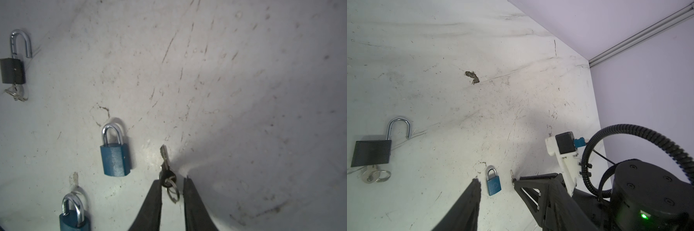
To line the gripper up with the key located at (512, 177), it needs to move 0.7 cm left.
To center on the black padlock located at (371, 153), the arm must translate left.
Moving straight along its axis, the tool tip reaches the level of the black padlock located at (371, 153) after 6.7 cm.
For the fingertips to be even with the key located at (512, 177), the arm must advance 13.1 cm.
